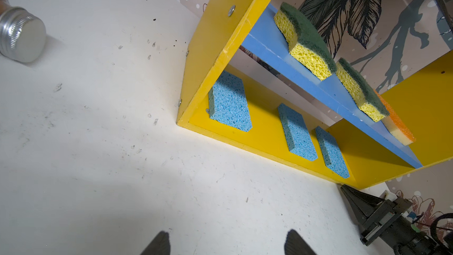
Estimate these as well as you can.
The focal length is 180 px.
Sideways and up-down adjustment to point the claw at the wavy sponge at x=308, y=50? right: 9.6 cm; up: 7.9 cm
Forward distance along the tool axis, fingertips to the orange-topped sponge at x=399, y=131? 24.6 cm
Is the thin light blue sponge at x=331, y=152 less than 20 cm away from the gripper tips or not? no
Is the orange-topped sponge at x=399, y=131 on the left or right of the gripper as seen in the photo? right
how far do the fingers have to go forward to get to the wavy sponge at x=308, y=50 15.7 cm
